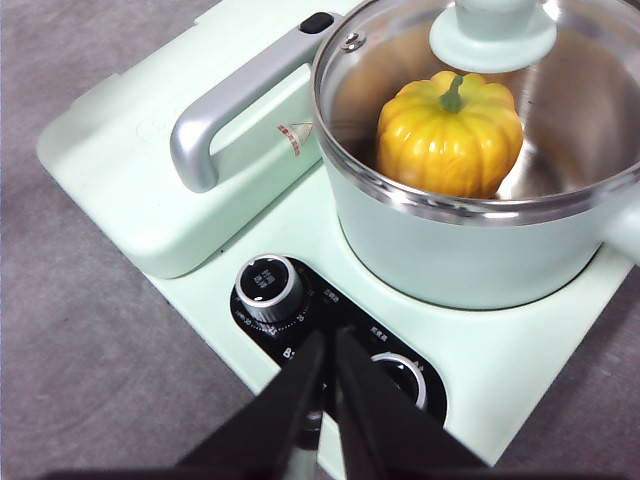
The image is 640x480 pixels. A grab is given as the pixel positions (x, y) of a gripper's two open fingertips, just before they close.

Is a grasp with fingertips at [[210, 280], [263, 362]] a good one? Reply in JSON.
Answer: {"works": false, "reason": "slips"}

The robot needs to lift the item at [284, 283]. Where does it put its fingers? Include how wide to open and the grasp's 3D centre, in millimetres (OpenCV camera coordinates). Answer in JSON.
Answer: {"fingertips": [[271, 241], [275, 353]], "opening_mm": 70, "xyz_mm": [-31, 31, 252]}

